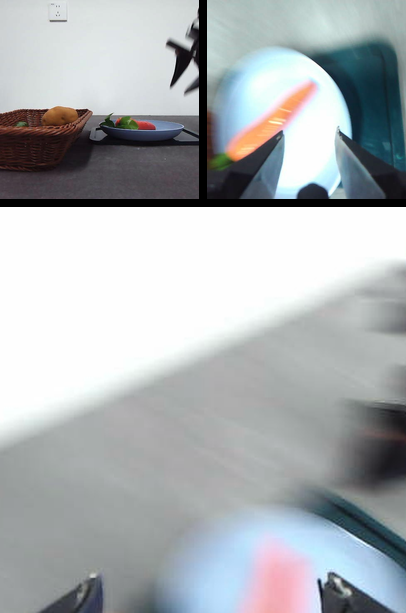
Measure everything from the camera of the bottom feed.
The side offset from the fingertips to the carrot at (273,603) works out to 54 millimeters to the right.
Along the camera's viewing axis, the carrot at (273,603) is 509 millimeters out.
